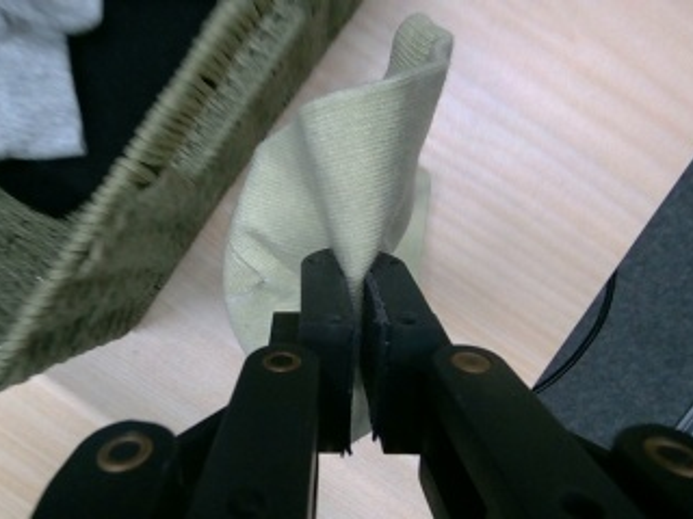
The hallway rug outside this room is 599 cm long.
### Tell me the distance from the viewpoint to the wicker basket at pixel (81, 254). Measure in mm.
133mm.

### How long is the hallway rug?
599 cm

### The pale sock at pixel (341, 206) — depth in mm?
97mm.

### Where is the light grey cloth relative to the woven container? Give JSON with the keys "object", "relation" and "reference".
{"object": "light grey cloth", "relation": "in", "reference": "woven container"}

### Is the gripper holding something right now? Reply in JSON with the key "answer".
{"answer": "yes"}

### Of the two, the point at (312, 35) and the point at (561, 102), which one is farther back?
The point at (561, 102).

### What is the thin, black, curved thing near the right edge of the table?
It looks like a black cable.

